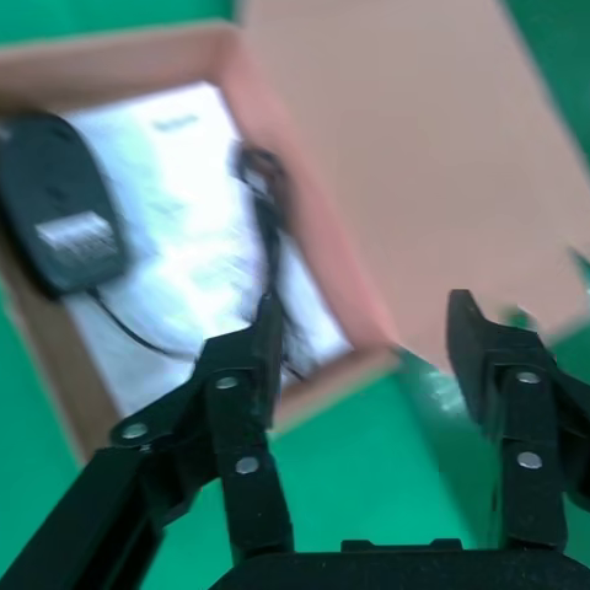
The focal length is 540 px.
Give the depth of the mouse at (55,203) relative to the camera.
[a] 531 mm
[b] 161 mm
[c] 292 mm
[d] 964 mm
c
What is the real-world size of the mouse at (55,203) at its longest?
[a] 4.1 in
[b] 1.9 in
a
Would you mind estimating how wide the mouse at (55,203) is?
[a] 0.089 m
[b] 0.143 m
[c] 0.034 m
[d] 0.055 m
d
